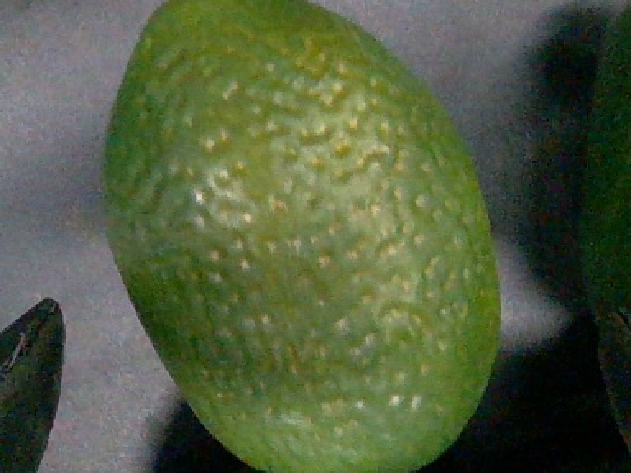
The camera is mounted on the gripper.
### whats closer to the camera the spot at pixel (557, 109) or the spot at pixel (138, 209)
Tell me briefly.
That would be the spot at pixel (138, 209).

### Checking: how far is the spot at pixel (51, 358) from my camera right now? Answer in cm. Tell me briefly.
9.4 cm from the camera.

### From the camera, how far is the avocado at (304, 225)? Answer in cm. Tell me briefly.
It's roughly 7.9 cm from the lens.

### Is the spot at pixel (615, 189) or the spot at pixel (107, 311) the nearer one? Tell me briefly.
It looks like the spot at pixel (615, 189) is nearer.

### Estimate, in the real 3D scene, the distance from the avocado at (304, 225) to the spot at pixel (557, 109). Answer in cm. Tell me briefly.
7.6 cm or so.

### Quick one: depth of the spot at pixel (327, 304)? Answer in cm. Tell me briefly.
About 8.1 cm from the camera.

